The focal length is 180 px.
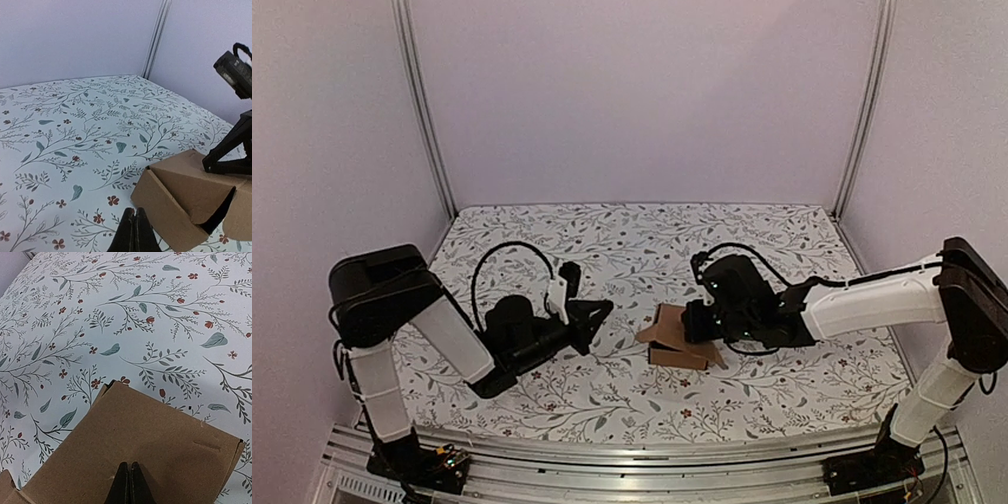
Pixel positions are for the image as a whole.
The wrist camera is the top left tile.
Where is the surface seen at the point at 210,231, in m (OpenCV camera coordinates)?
(0.082, 0.105, 0.142)

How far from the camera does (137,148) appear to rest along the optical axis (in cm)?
33.8

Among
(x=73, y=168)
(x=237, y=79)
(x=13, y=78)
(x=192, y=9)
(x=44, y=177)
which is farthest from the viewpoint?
(x=192, y=9)

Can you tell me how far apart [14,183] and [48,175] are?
0.166 feet

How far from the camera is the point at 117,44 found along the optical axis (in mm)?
645

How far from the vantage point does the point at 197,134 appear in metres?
0.44

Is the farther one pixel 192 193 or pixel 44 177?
pixel 44 177

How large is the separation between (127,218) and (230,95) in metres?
0.68

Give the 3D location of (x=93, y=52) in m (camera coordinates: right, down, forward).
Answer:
(-0.116, -0.259, 0.592)

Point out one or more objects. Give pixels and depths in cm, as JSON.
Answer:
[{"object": "box", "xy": [165, 214], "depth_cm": 17.9}]

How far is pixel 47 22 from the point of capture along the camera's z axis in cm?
41.6

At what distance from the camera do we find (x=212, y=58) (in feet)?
2.03

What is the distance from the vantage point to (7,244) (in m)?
0.13

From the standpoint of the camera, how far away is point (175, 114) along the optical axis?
52.2 cm

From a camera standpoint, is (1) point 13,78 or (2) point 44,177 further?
(1) point 13,78

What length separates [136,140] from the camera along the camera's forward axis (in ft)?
1.18

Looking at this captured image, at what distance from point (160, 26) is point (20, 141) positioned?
743mm

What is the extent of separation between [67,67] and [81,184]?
43.6cm
